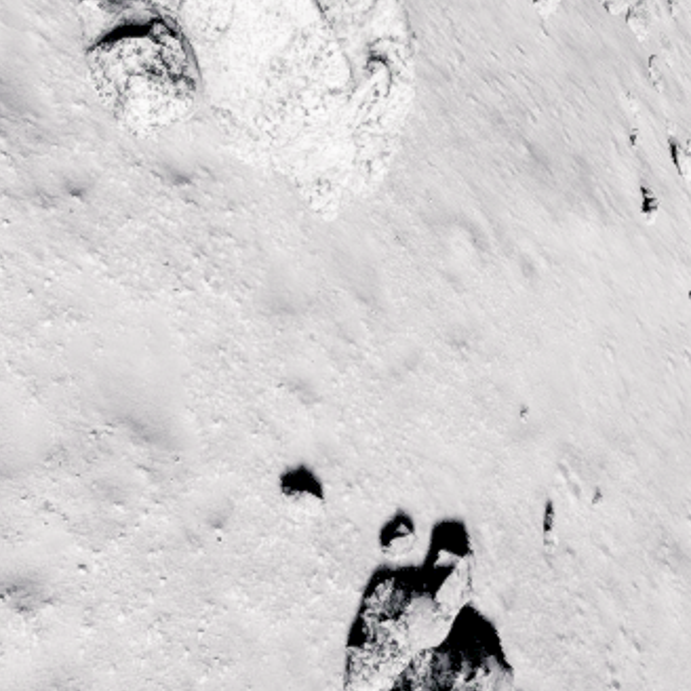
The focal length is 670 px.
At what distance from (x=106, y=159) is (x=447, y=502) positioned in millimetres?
7217

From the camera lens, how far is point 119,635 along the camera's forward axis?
6.89m

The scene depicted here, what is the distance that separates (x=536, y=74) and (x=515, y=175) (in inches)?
125

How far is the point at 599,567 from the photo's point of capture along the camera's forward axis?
13.7 metres

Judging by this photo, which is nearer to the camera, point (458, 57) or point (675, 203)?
point (458, 57)

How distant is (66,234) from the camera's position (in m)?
7.15

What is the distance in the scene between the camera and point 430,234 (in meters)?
12.0

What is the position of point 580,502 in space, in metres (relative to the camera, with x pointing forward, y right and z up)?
(13.70, 4.38, -2.92)

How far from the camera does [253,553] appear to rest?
827cm

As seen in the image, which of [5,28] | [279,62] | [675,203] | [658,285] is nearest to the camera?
[5,28]

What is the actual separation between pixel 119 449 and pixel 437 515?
5.40 metres

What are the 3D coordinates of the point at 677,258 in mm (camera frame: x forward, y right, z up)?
(19221, 8861, 2456)

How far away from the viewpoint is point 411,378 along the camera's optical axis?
10.9 m

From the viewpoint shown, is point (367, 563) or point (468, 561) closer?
point (367, 563)

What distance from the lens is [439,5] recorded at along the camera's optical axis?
13.6m

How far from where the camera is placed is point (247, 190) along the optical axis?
9.15 meters

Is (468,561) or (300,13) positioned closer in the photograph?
(300,13)

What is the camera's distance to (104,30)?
7.69 metres

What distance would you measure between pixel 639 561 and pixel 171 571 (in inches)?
428

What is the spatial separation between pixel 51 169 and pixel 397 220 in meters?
5.93

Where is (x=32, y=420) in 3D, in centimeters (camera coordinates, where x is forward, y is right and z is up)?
(660, -318, -75)

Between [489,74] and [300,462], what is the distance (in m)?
9.75

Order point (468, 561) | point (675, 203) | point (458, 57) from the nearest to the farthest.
point (468, 561) → point (458, 57) → point (675, 203)
